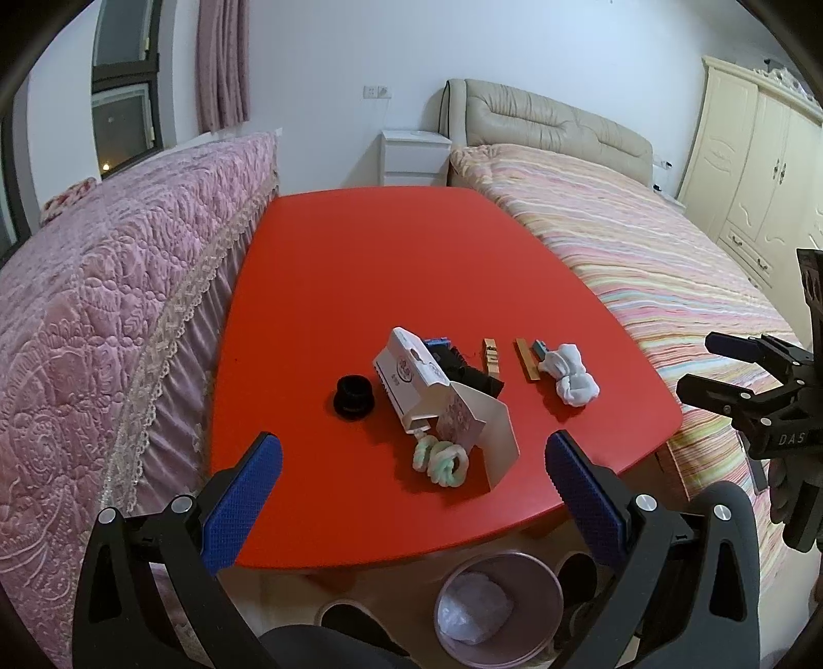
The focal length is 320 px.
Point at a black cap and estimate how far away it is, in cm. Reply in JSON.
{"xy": [353, 398], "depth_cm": 26.5}
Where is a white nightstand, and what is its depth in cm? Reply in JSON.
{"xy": [412, 156], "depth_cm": 142.6}
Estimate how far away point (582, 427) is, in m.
0.277
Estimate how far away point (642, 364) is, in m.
0.348
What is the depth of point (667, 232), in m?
1.068
